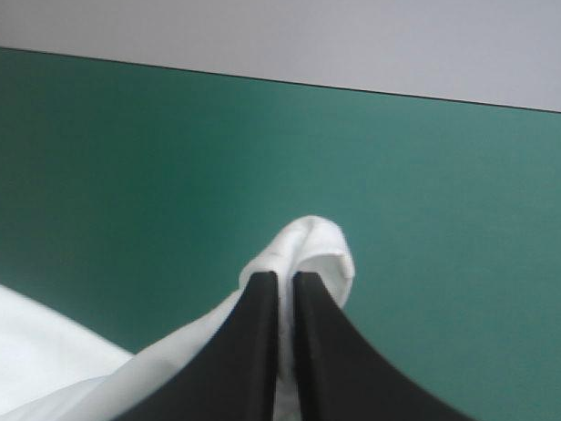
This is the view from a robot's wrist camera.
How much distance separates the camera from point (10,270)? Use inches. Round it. Around 12 inches.
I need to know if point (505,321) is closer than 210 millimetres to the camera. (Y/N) N.
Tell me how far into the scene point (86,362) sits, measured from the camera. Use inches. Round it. Around 11 inches.
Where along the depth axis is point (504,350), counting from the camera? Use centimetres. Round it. Around 27 centimetres.
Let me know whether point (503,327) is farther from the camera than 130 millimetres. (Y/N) Y.
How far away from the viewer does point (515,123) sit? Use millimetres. Around 357 millimetres.
